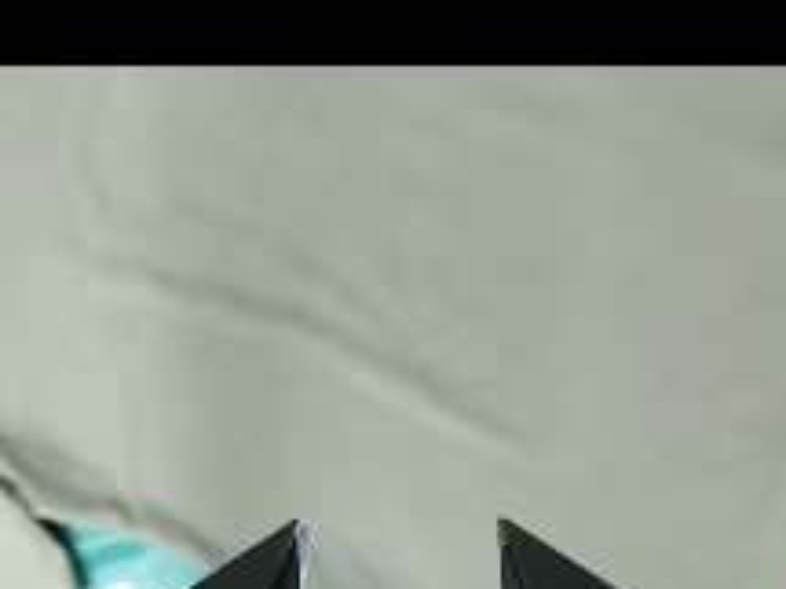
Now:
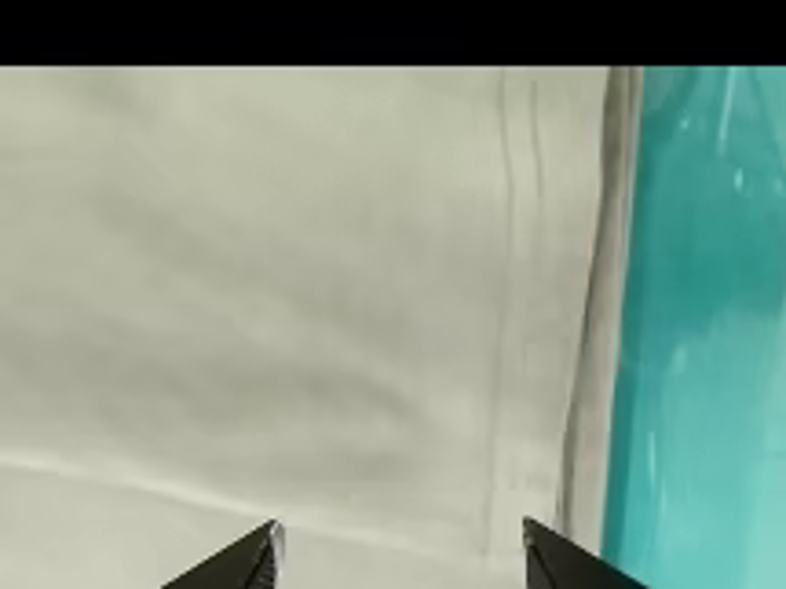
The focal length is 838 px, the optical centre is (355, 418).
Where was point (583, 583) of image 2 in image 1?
on the gripper
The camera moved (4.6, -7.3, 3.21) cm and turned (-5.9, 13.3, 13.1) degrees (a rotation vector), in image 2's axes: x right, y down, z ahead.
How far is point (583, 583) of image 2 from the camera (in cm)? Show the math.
Match in image 1: it moves with the camera, so can't triangulate
Depth ≈ 13.9 cm
